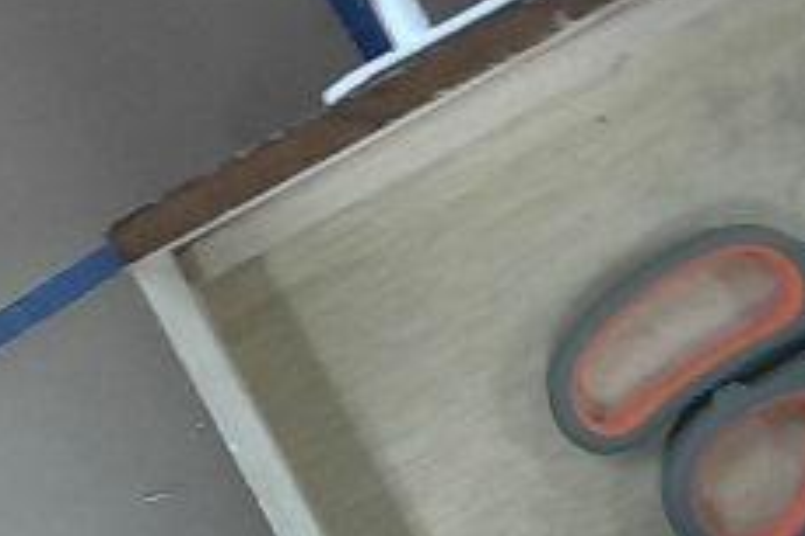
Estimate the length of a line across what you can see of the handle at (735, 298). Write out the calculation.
True size ≈ 3.5 cm
Edge pixels: (698, 236), (772, 359)
Size in the image = √((772 - 698)² + (359 - 236)²) = 144 px
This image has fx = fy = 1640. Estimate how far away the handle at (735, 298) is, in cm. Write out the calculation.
Distance from the camera = focal length × true size / size in the image = 1640 × 3.5 / 144 = 39.9 cm
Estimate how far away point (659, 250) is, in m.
0.405
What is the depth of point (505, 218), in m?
0.403
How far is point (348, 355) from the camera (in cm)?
40.3
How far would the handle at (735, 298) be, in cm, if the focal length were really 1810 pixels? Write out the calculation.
Distance from the camera = focal length × true size / size in the image = 1810 × 3.5 / 144 = 44.0 cm
